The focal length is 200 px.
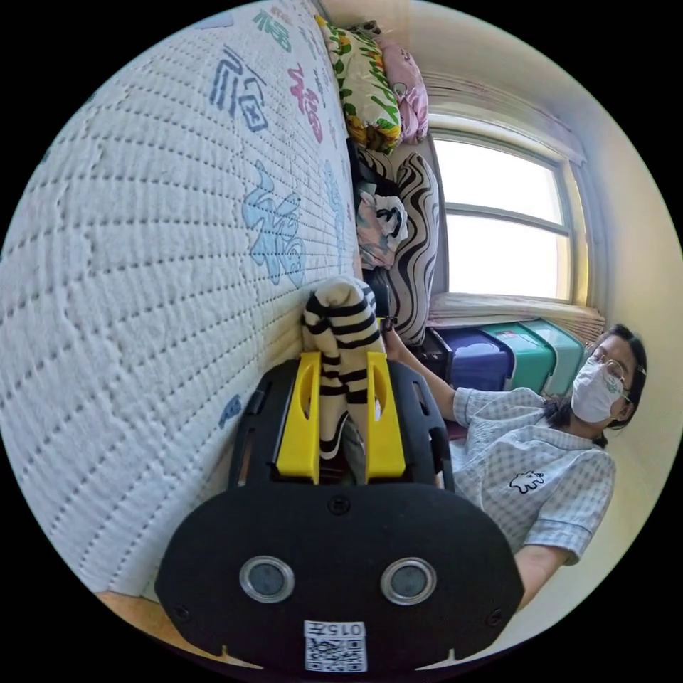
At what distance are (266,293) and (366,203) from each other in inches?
28.23

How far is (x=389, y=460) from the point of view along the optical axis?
0.208ft

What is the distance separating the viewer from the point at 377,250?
0.69 m

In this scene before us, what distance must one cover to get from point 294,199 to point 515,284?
7.131 ft

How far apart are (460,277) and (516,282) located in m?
0.63

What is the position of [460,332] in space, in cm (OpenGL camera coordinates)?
(77.2, 10.7, -121.0)

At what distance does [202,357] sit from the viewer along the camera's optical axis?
0.07m

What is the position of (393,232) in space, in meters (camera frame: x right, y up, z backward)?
(0.178, 0.438, -0.666)

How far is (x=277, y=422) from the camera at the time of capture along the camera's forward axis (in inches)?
3.00

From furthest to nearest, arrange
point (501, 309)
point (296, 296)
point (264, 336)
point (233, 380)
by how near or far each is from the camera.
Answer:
1. point (501, 309)
2. point (296, 296)
3. point (264, 336)
4. point (233, 380)

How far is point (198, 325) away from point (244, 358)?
3.4 centimetres

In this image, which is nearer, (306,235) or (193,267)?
(193,267)

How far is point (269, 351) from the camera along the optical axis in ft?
0.40

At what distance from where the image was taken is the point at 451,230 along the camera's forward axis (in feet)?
4.64

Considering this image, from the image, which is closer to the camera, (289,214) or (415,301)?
(289,214)

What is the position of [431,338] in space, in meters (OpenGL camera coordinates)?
(0.494, 0.059, -1.086)

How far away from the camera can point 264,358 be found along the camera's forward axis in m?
0.12

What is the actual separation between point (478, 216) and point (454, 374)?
151.5 centimetres

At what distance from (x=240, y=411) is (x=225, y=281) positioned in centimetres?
6.5

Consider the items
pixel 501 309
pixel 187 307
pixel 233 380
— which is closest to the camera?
pixel 187 307

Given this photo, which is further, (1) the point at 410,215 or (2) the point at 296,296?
(1) the point at 410,215

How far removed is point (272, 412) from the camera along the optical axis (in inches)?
3.18

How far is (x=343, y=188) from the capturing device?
14.98 inches
